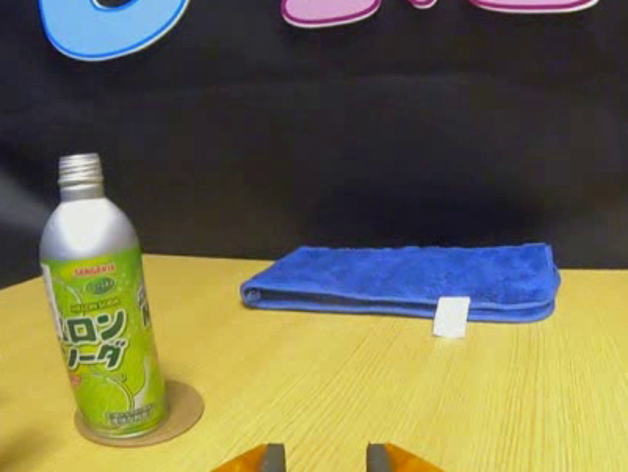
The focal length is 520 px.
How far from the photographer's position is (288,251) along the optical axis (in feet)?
2.458

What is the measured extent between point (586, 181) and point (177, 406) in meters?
0.542

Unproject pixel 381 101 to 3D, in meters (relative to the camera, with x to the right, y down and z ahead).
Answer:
(0.084, -0.192, 0.606)

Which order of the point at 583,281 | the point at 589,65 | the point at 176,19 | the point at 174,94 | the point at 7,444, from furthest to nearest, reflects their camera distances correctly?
1. the point at 174,94
2. the point at 176,19
3. the point at 583,281
4. the point at 589,65
5. the point at 7,444

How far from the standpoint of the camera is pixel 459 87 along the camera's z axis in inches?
22.29

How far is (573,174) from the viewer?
566mm

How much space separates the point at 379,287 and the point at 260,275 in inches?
6.75

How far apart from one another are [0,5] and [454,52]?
0.762 metres

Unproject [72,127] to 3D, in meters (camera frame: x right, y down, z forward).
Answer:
(-0.405, -0.205, 0.758)

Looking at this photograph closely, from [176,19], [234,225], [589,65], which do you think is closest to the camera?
[589,65]

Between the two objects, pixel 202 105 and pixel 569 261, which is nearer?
pixel 569 261

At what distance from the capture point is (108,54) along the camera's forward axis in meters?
0.668

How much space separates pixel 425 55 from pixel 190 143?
36.2 cm

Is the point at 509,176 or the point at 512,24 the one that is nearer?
the point at 512,24

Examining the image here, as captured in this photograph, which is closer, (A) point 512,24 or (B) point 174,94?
(A) point 512,24

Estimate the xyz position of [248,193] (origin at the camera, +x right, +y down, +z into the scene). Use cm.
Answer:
(-9.6, -7.0, 72.4)

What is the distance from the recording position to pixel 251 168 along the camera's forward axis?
2.310 ft

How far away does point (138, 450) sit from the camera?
283mm

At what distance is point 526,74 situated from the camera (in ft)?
1.742

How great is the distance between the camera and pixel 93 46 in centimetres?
66.9

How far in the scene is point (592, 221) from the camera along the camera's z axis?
22.97 inches

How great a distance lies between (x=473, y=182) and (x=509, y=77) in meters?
0.159

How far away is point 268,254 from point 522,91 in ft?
1.474
